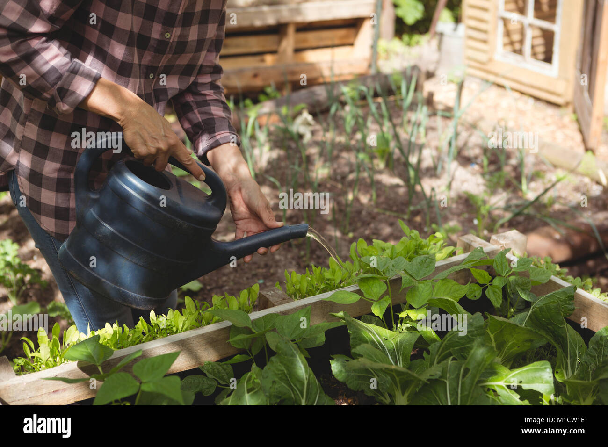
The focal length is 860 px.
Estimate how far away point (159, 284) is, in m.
1.734
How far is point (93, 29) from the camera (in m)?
1.813
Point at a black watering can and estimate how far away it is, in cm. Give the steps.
Location: (149, 231)
Edges: (75, 229), (304, 234)
Apparent size = sqrt((304 - 75)^2 + (234 - 229)^2) = 229 px
True size: about 45.5 cm
Distance = focal length * true size / apparent size = 860 * 45.5 / 229 = 170.9 cm
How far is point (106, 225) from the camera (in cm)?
167.4
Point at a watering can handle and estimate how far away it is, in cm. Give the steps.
Location: (103, 147)
Edges: (74, 173), (222, 184)
Apparent size = sqrt((222 - 74)^2 + (184 - 173)^2) = 148 px
True size: about 29.7 cm
Distance = focal length * true size / apparent size = 860 * 29.7 / 148 = 172.6 cm
